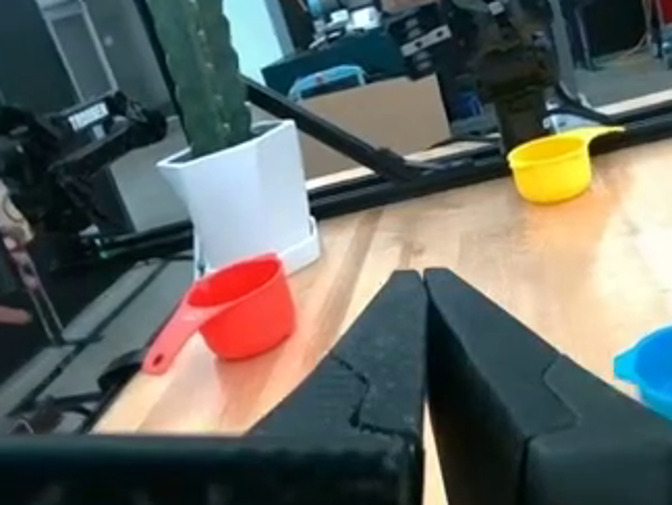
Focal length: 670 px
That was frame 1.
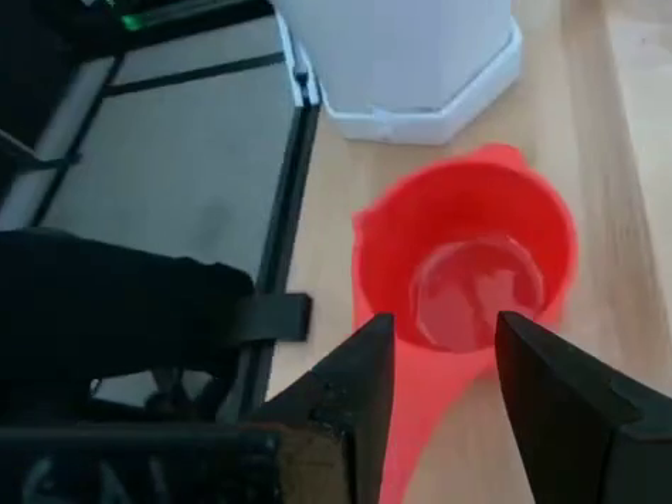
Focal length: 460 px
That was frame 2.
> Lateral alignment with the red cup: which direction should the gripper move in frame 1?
Left.
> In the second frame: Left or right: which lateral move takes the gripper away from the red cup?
Left.
